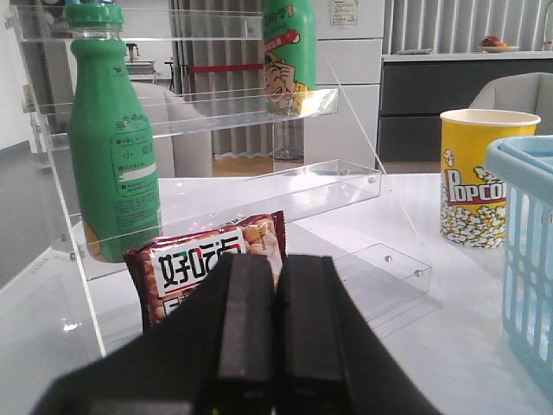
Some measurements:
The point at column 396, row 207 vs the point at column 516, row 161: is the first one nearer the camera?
nope

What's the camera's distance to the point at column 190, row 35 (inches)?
19.8 in

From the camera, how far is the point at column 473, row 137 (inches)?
21.3 in

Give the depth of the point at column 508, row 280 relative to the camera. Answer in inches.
15.4 in

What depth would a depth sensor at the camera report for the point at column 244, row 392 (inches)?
2.8 in

